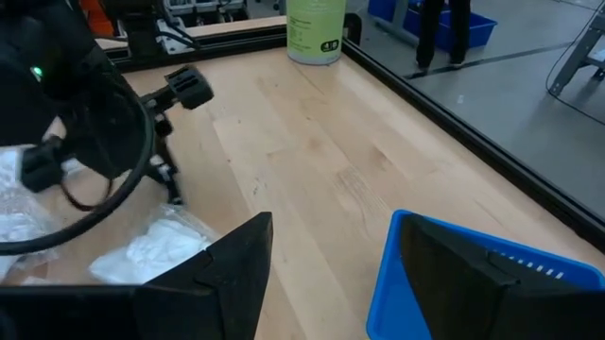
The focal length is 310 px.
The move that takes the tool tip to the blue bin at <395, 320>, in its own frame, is 6.3 cm right, 14.2 cm down and 9.0 cm forward.
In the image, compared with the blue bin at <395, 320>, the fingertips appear higher.
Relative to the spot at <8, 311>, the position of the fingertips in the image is higher.
